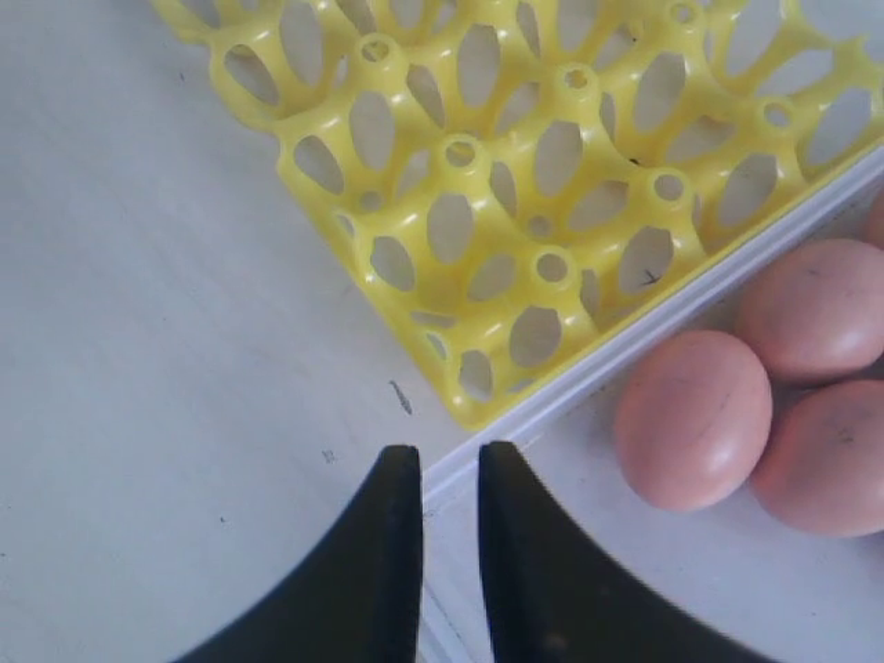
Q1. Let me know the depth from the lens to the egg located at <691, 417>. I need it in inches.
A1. 8.0 inches.

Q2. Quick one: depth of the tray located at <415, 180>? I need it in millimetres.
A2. 256 millimetres.

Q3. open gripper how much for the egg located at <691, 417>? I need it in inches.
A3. 1.8 inches.

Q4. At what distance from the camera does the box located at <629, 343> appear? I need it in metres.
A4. 0.239 metres.

